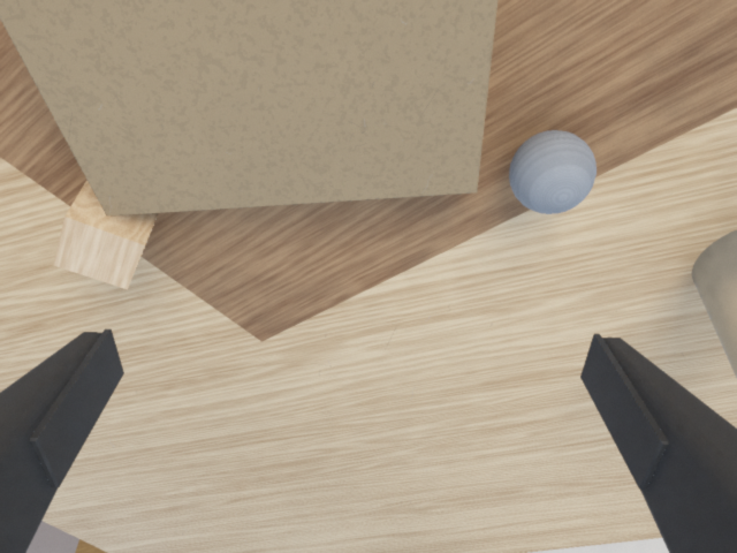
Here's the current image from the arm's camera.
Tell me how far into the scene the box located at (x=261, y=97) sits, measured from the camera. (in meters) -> It's about 0.212 meters away.
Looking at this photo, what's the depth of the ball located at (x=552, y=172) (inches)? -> Depth: 9.2 inches.
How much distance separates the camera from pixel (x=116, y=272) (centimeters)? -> That's 27.0 centimeters.
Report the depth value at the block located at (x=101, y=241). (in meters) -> Estimated at 0.254 meters.
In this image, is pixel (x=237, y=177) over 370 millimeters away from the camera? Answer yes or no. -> no
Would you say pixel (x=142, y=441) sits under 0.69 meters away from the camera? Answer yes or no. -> yes
